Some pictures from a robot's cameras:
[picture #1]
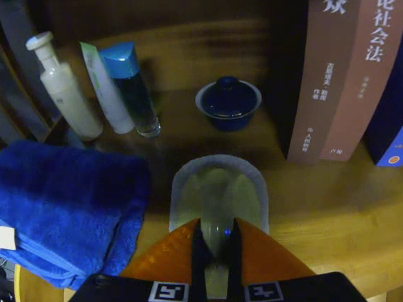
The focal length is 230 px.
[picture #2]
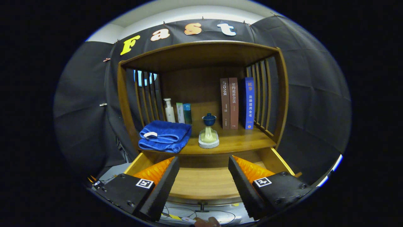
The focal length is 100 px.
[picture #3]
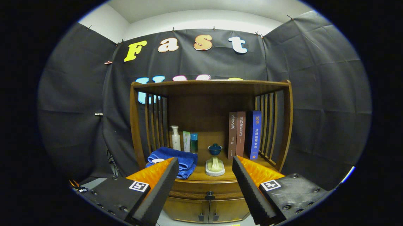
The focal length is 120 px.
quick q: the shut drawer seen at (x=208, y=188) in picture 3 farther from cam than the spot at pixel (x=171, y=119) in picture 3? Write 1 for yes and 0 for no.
0
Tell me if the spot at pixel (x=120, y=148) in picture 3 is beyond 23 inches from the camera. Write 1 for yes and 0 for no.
1
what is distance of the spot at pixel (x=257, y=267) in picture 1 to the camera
3.3 inches or so.
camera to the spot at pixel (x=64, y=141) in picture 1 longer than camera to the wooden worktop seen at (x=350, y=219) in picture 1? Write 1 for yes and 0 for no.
1
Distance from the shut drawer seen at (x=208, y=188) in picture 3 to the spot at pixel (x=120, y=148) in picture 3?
Straight line: 49.0 inches.
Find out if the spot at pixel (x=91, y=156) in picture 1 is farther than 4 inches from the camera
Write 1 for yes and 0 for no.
1
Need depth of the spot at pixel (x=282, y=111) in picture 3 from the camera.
It's roughly 33.1 inches from the lens.
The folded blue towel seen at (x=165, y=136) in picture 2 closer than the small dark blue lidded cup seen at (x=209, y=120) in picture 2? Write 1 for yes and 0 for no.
1
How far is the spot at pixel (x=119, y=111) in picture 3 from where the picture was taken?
About 41.3 inches from the camera.
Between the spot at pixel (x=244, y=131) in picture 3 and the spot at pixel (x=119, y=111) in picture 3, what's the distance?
I'd say 49.1 inches.
